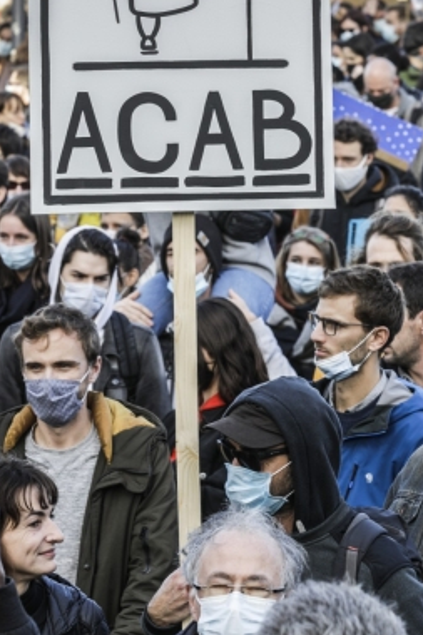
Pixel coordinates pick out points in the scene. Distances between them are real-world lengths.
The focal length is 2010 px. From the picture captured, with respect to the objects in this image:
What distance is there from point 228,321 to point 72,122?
224 cm

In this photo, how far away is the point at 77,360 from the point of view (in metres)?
6.55

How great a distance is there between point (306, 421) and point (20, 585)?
85 cm

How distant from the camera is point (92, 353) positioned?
6.64 meters

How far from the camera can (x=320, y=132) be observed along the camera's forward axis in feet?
17.2

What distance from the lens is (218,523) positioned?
474cm

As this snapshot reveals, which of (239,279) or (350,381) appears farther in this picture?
(239,279)

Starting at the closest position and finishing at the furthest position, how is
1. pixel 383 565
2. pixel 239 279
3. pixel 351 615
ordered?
pixel 351 615, pixel 383 565, pixel 239 279

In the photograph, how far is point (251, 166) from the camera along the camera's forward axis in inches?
207

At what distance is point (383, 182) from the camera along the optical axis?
1153 centimetres

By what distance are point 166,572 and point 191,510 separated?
1.25 meters

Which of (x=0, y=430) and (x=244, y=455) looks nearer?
(x=244, y=455)

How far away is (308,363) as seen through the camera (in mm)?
8955

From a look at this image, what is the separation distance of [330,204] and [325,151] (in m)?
0.14

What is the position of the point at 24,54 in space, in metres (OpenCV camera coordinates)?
(-1.75, -2.46, 18.73)

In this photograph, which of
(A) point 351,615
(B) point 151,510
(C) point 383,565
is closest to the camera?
(A) point 351,615

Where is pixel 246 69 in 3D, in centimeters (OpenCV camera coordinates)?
(9, -65, 525)

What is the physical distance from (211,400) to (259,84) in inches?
91.4

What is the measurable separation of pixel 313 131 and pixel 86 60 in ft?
2.07

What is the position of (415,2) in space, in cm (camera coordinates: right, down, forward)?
(269, -416, 2634)

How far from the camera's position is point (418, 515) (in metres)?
5.76

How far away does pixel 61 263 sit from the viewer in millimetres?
8411

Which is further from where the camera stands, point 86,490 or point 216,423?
point 86,490
